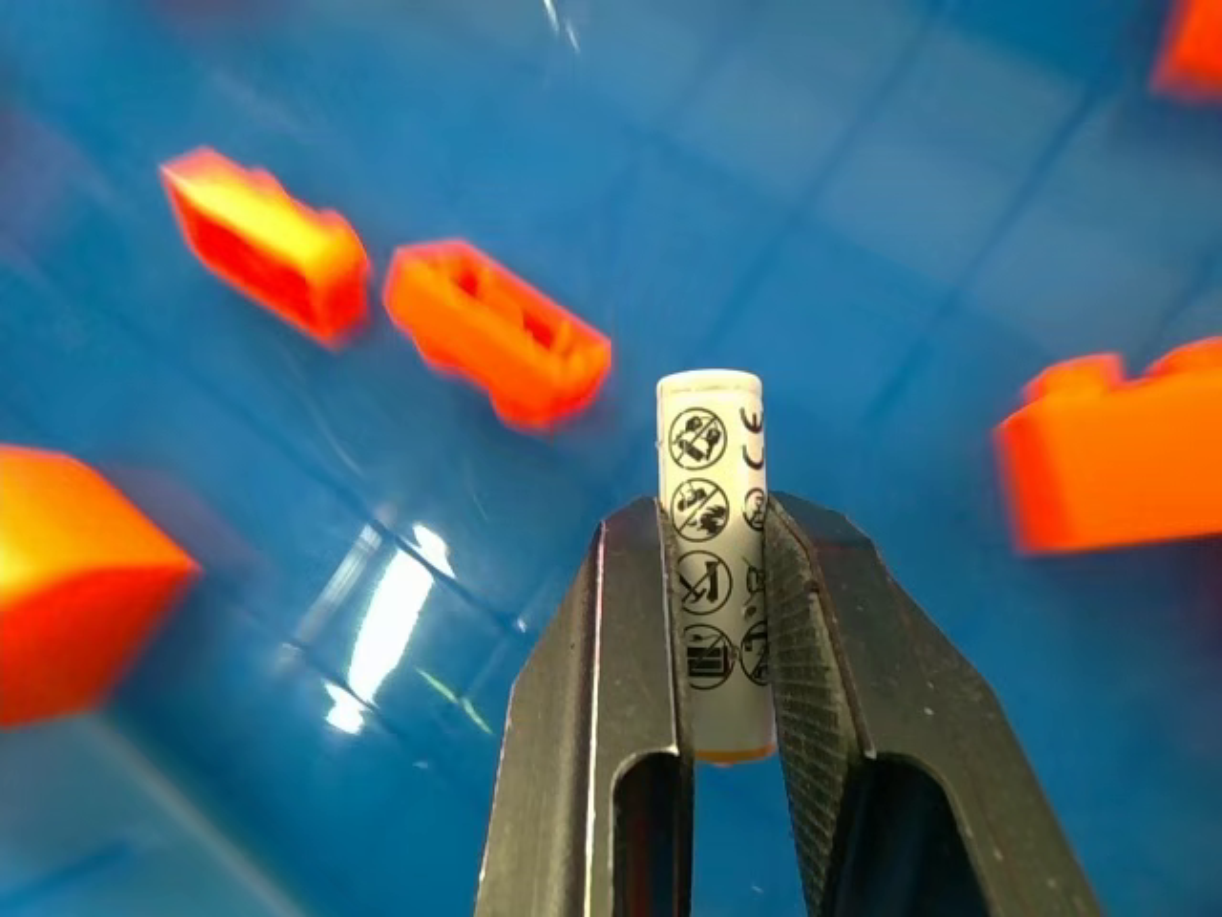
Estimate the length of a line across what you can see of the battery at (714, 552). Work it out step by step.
Actual size ≈ 5.1 cm
Edge pixels: (708, 370), (722, 760)
Size in the image = √((722 − 708)² + (760 − 370)²) = 390 px
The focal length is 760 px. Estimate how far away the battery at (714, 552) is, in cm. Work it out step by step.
Depth = focal length × actual size ÷ size in the image = 760 × 5.1 ÷ 390 = 9.9 cm
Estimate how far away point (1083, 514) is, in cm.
11.6
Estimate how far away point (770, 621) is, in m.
0.089
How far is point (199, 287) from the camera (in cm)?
17.2
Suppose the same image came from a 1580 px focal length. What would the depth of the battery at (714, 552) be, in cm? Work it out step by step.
Depth = focal length × actual size ÷ size in the image = 1580 × 5.1 ÷ 390 = 20.7 cm
